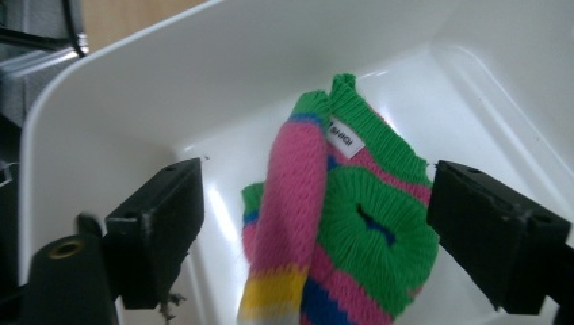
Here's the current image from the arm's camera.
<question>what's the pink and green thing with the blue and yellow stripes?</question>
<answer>it's a knitted item, looks like a small piece of clothing.</answer>
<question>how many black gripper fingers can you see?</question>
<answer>two</answer>
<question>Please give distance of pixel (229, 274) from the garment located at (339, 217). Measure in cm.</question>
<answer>9.1</answer>
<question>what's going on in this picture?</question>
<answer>a gripper with black fingers is over a white plastic bin that has a colorful striped knitted item lying in it.</answer>
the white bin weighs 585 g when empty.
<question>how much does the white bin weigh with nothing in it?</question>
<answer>it weighs 585 g empty.</answer>
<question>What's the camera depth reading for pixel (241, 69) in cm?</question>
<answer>18.7</answer>
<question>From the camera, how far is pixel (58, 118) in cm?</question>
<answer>14.0</answer>
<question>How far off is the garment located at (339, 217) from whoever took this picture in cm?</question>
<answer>14.1</answer>
